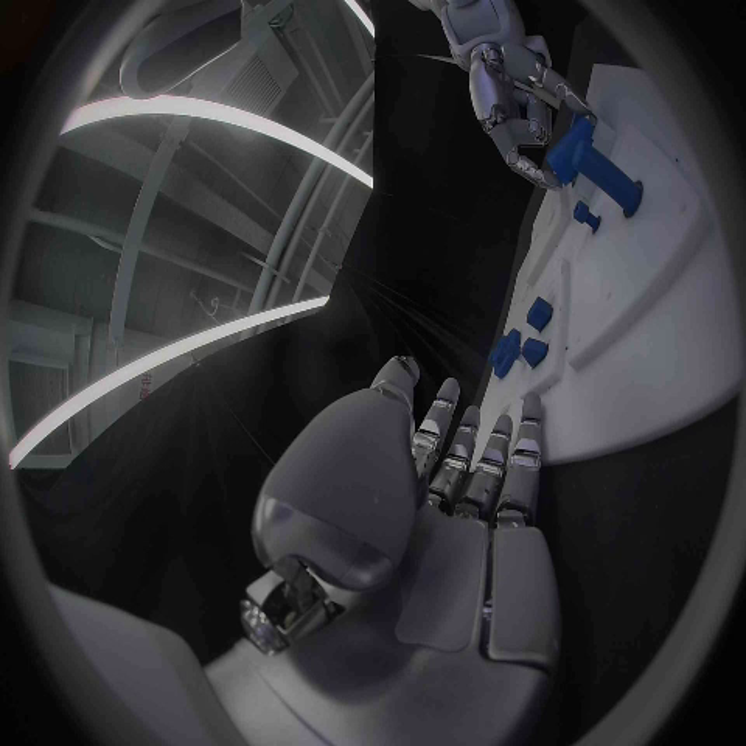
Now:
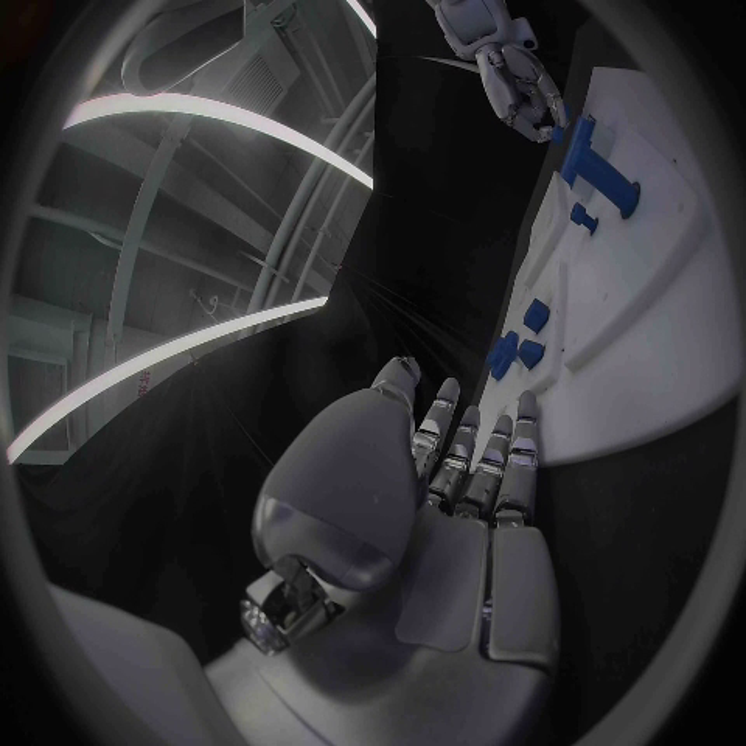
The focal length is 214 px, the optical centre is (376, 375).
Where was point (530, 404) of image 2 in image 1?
[535, 405]
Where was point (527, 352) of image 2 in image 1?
[531, 350]
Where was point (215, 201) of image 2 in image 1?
[215, 202]
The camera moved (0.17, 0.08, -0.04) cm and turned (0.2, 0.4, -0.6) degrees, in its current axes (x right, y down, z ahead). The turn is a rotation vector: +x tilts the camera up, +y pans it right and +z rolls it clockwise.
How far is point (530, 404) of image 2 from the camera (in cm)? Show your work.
Same point in image 1: (535, 405)
Lens distortion: too large to triangulate
Depth ≈ 10.6 cm
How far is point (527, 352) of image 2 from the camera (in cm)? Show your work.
Same point in image 1: (531, 350)
Lens distortion: too large to triangulate
Depth ≈ 12.2 cm
